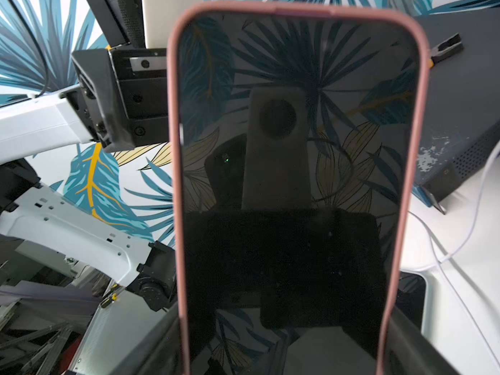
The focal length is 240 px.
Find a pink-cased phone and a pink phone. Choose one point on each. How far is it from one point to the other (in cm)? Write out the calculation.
Pink-cased phone: pixel (248, 7), depth ≈ 6.4 cm
Pink phone: pixel (298, 83), depth ≈ 6.9 cm
Gap across the image ≈ 2.2 cm
Depth gap = 6.9 - 6.4 = 0.5 cm
Total distance = √(gap across the image² + depth gap²) = √(2.2² + 0.5²) = 2.3 cm
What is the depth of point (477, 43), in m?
0.374
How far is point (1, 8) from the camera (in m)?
0.492
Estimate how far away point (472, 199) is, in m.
0.292
